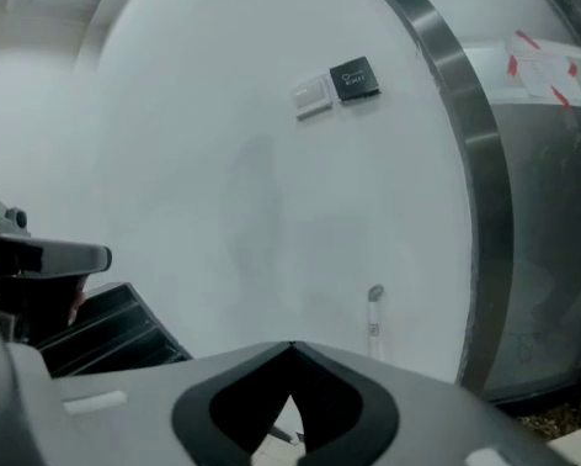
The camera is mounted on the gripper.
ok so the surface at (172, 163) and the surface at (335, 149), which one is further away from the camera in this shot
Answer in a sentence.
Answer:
The surface at (172, 163) is more distant.
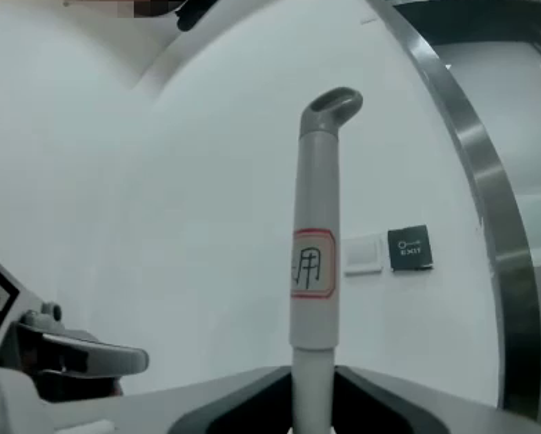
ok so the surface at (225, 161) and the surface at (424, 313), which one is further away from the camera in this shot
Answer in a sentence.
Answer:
The surface at (225, 161) is more distant.
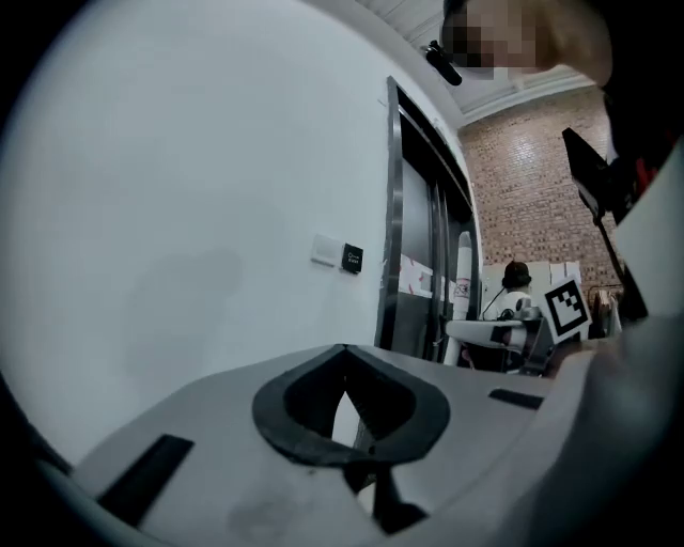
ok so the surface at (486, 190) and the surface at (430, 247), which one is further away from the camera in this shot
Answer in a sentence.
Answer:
The surface at (486, 190) is more distant.
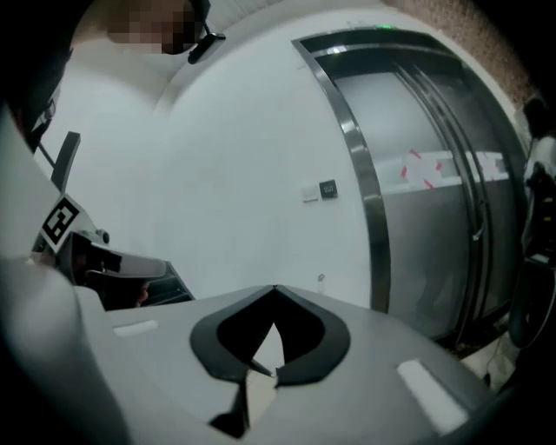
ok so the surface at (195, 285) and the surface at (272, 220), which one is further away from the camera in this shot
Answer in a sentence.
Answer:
The surface at (195, 285) is more distant.
